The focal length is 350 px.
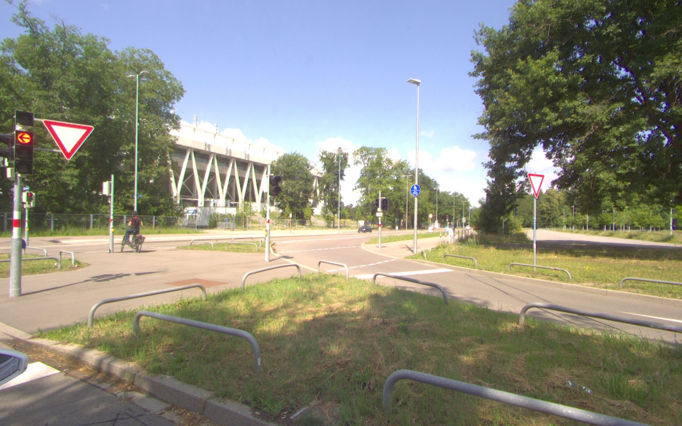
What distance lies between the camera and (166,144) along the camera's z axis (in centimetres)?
4613

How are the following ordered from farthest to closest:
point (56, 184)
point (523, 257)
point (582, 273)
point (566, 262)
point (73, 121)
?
1. point (56, 184)
2. point (523, 257)
3. point (566, 262)
4. point (582, 273)
5. point (73, 121)

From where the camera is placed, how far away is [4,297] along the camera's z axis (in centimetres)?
664

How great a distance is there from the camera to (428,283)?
351 inches

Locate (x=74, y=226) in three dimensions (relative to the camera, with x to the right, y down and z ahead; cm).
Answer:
(-2872, 137, 3797)

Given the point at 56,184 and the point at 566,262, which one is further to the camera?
the point at 56,184

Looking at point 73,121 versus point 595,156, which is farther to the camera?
point 595,156

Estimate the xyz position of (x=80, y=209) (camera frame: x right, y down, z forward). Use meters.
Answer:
(-28.67, -0.35, 38.90)

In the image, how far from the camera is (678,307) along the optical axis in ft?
23.3

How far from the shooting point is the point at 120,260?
12.3m

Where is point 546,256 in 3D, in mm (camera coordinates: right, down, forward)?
(9804, 2006, 16801)

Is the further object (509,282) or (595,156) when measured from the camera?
(595,156)

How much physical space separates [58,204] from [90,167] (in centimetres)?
547

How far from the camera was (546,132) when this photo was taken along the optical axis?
18.0 m

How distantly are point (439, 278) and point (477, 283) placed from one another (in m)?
1.14

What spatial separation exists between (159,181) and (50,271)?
4121 cm

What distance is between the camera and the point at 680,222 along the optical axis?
4008 centimetres

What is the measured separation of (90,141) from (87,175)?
134ft

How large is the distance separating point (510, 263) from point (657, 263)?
18.9 ft

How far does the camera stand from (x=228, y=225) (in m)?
61.6

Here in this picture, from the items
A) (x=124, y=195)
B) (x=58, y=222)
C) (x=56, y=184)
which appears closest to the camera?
(x=58, y=222)

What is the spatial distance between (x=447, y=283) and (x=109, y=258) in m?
12.3

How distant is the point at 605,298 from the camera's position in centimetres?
784
